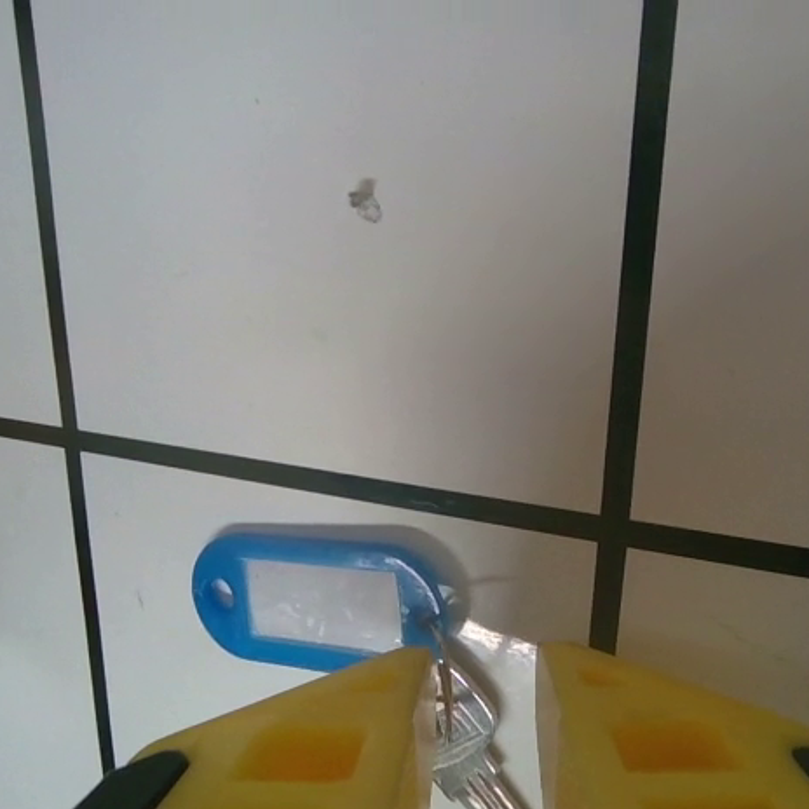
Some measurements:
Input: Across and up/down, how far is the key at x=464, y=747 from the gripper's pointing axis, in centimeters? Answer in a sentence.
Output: The sideways and vertical offset from the gripper's axis to the key at x=464, y=747 is 0.3 centimeters left and 2.4 centimeters down.
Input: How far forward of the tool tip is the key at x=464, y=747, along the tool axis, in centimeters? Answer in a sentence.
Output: Counting only the direction the gripper points, the key at x=464, y=747 is ahead of the jaw tips by 0.8 centimeters.
